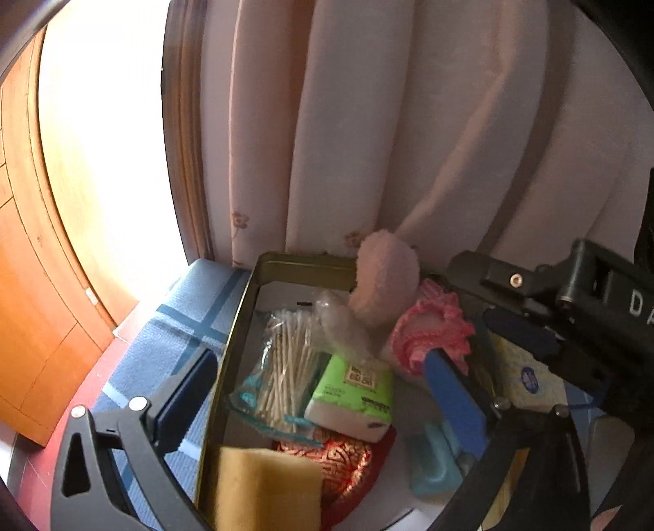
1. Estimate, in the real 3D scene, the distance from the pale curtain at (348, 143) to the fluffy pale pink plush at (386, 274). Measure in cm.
9.6
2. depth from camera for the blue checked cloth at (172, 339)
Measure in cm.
20.3
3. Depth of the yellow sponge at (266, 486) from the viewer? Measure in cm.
8.2
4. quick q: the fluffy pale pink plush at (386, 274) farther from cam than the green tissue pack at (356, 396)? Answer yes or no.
yes
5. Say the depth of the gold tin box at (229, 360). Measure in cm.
15.8
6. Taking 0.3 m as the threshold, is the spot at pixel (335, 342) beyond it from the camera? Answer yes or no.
no
